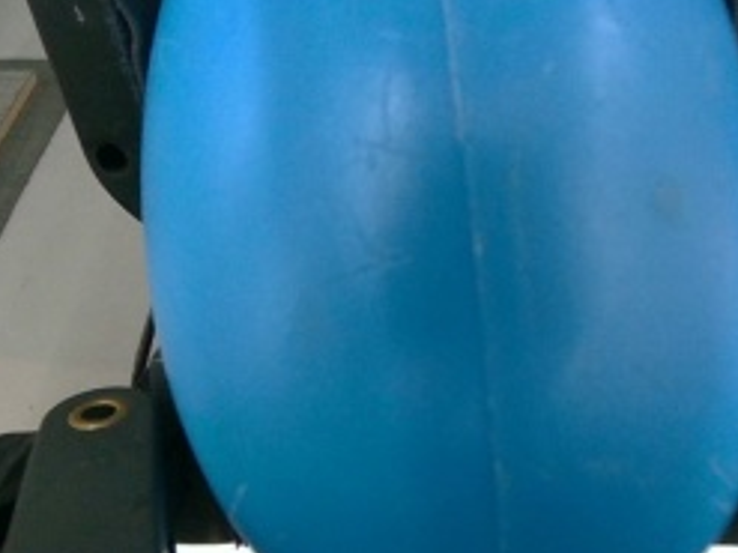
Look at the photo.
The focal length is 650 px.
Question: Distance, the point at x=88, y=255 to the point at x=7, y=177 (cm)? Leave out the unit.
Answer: 32

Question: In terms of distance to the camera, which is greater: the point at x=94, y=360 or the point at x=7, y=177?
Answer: point at x=7, y=177

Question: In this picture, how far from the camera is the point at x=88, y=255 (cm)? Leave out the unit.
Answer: 127

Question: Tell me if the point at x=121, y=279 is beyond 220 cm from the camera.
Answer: No.

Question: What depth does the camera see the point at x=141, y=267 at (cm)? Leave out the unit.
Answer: 125

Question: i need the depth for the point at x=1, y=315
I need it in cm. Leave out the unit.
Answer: 119

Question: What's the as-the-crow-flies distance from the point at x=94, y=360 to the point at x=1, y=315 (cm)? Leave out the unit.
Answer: 22

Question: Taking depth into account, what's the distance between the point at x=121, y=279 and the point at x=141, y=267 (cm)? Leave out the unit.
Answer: 4

